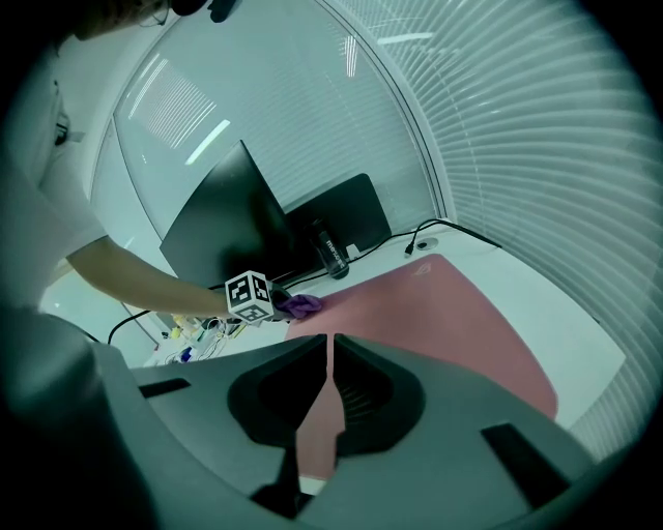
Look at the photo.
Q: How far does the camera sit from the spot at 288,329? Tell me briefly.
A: Estimated at 39.8 cm.
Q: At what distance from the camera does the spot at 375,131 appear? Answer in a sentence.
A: I'd estimate 40.7 cm.
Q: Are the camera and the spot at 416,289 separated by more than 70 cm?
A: no
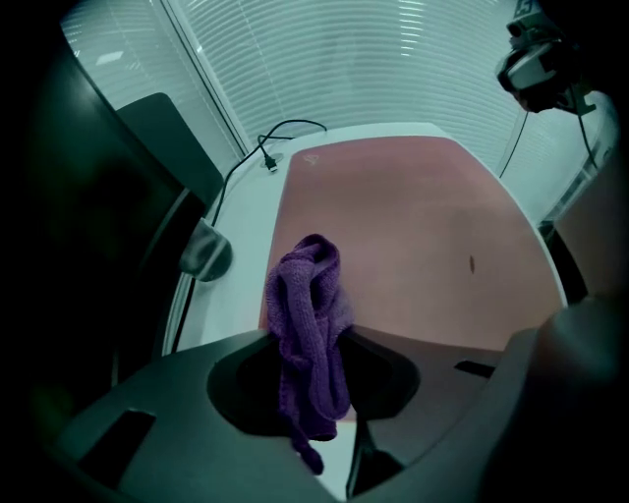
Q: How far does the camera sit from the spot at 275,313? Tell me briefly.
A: Estimated at 8.4 cm.
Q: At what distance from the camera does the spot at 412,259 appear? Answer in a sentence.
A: I'd estimate 13.1 cm.
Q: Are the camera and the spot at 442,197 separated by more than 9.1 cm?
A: yes
